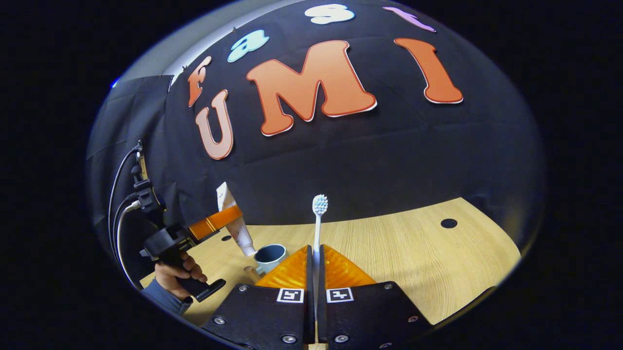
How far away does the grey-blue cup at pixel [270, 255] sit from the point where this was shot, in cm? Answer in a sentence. The range from the camera to the grey-blue cup at pixel [270, 255] is 31.3 cm.
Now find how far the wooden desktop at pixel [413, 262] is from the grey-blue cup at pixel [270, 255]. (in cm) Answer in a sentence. The Euclidean distance from the grey-blue cup at pixel [270, 255] to the wooden desktop at pixel [413, 262] measures 32.3 cm.
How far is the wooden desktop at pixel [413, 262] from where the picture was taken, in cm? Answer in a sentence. Relative to the camera, the wooden desktop at pixel [413, 262] sits at a depth of 23.3 cm.
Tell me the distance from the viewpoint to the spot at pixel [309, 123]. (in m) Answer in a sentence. The range from the camera to the spot at pixel [309, 123] is 0.418 m.
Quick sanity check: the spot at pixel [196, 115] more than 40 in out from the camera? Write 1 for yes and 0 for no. 0
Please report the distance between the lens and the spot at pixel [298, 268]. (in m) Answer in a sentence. The distance from the camera to the spot at pixel [298, 268] is 0.100 m.
